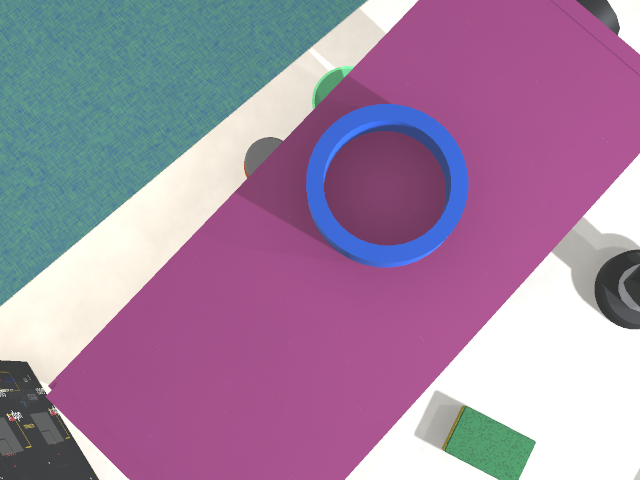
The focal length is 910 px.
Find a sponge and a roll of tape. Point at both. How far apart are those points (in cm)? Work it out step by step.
Sponge: pixel (488, 445), depth ≈ 108.4 cm
Roll of tape: pixel (409, 127), depth ≈ 55.4 cm
Gap in the image plane ≈ 34.4 cm
Depth gap = 108.4 − 55.4 = 53.0 cm
Distance = √(gap in the image plane² + depth gap²) = √(34.4² + 53.0²) = 63.2 cm
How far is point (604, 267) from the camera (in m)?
1.123
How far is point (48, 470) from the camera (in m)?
0.968
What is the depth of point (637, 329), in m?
1.128
